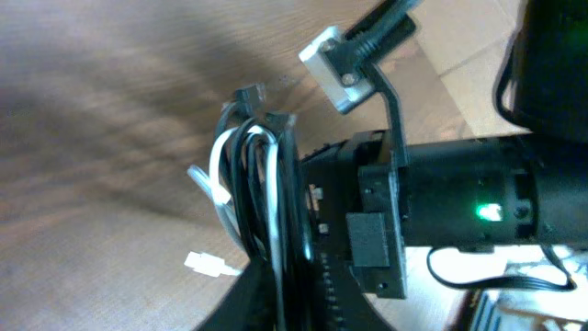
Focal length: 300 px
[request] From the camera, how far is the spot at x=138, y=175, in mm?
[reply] 259 millimeters
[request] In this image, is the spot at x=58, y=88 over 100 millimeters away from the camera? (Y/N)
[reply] Y
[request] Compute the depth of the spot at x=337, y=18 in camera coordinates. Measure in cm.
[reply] 53.9 centimeters
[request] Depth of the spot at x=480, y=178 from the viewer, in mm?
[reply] 133 millimeters
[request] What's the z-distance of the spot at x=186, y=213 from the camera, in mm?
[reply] 273 millimeters
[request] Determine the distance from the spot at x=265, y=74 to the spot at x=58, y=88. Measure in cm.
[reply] 21.9 centimeters
